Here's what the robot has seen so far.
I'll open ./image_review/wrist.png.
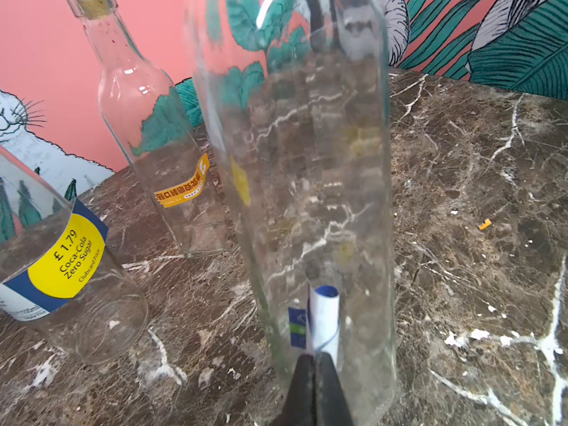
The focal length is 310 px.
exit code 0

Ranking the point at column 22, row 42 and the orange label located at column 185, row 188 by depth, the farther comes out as the point at column 22, row 42.
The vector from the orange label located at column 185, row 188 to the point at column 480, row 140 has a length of 41cm.
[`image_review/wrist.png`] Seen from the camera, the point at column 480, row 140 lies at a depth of 43cm.
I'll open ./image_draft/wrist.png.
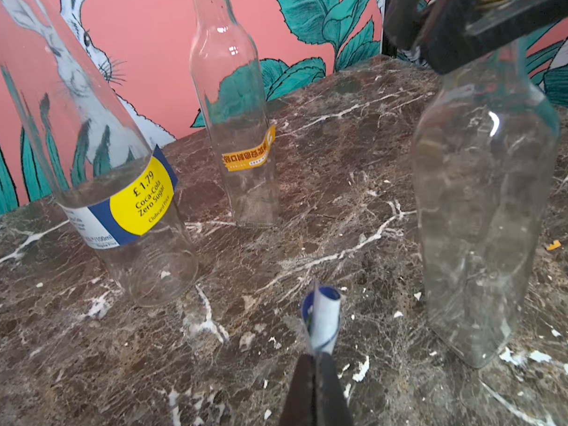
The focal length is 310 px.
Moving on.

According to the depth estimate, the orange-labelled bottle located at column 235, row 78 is 27cm from the camera.
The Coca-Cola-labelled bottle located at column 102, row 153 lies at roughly 23cm from the camera.
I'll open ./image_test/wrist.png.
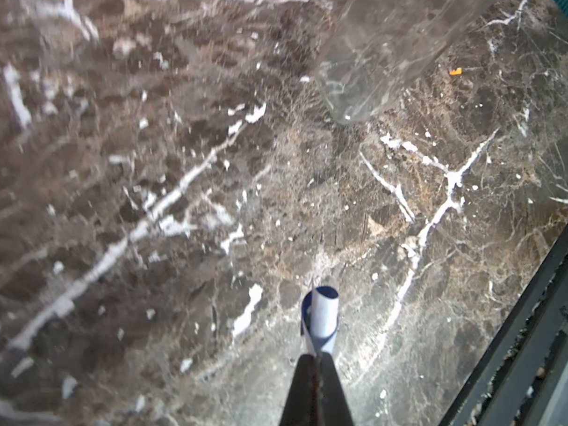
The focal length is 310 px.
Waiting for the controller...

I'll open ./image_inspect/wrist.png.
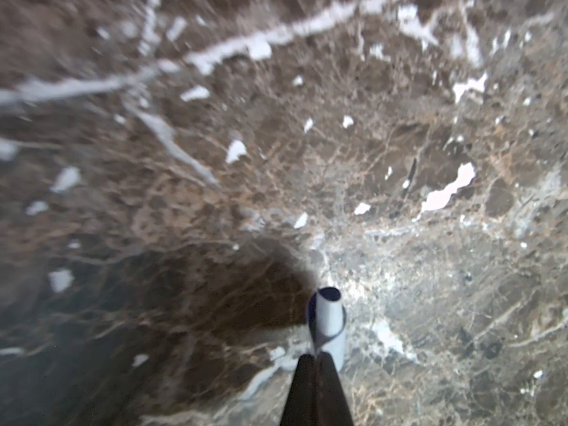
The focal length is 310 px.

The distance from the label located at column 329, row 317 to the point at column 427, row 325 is 7cm.
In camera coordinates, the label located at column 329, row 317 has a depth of 9cm.
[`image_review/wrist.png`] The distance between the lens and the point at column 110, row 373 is 32cm.
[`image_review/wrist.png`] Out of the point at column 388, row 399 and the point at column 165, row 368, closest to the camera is the point at column 388, row 399.
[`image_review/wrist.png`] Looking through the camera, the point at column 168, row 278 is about 38cm away.
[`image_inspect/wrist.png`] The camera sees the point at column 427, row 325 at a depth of 14cm.
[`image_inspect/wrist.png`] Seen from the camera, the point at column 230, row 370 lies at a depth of 13cm.
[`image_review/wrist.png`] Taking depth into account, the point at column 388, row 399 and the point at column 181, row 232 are 25cm apart.
